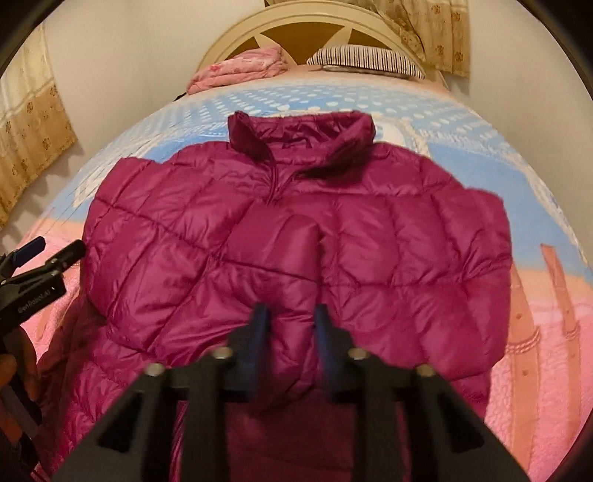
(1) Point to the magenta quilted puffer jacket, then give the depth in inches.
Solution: (297, 241), 5.4 inches
